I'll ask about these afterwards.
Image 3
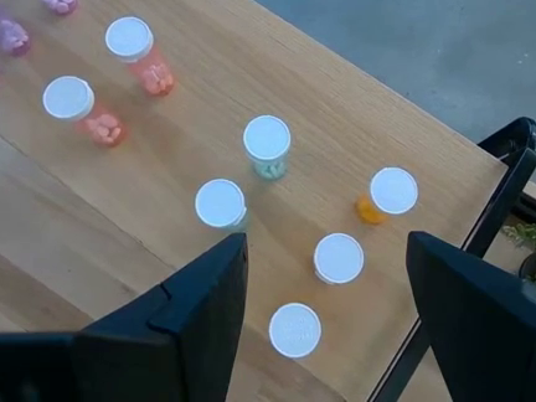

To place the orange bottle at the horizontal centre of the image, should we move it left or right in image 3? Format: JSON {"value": "right"}
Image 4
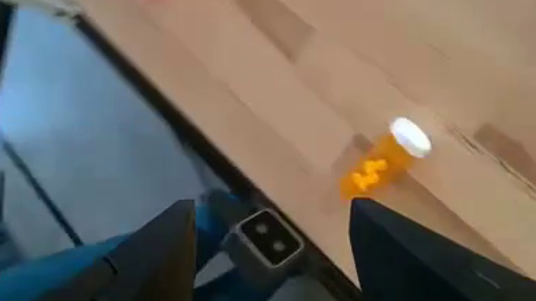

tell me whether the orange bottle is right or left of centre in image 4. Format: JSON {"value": "right"}
